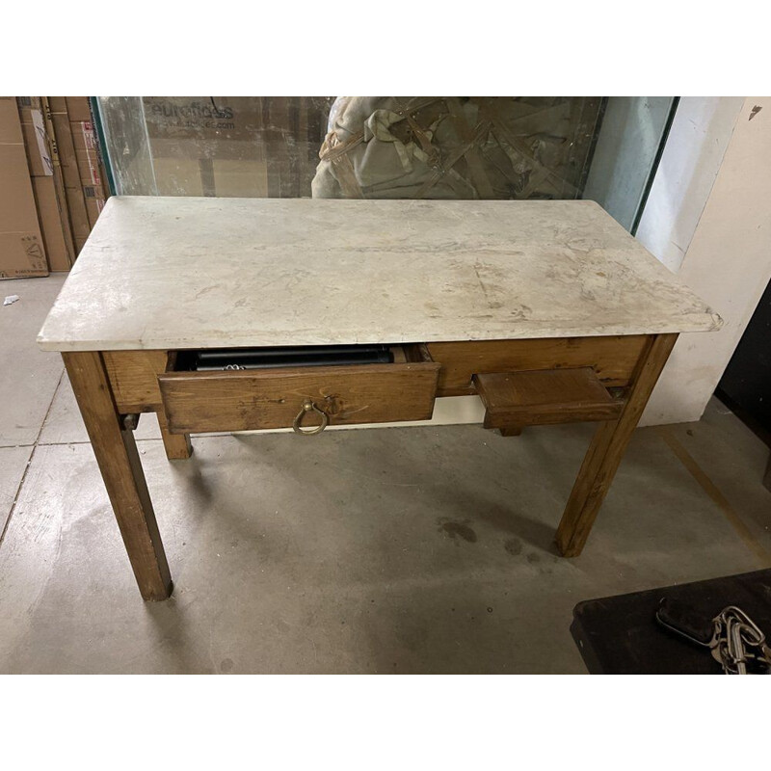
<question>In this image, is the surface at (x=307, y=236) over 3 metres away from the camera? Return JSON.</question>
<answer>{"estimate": false}</answer>
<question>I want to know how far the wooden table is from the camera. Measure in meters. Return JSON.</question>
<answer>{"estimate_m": 1.65}</answer>
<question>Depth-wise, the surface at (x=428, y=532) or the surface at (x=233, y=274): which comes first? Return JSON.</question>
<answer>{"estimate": "surface at (x=233, y=274)"}</answer>
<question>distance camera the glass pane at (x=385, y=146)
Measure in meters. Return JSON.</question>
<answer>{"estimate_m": 2.03}</answer>
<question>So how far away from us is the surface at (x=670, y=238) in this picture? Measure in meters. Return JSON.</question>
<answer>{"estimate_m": 2.20}</answer>
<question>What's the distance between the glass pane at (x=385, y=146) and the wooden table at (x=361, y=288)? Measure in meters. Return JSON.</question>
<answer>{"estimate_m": 0.54}</answer>
